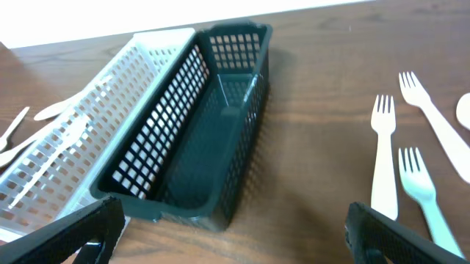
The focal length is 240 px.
Prompt: To push the smooth white handle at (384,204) off the farther of the photo's left and right edges, which side of it do I poke, right or left?
Response: Right.

Prompt: Would pulling the smooth white handle to the left bring it closer to the centre of the photo?
Response: Yes.

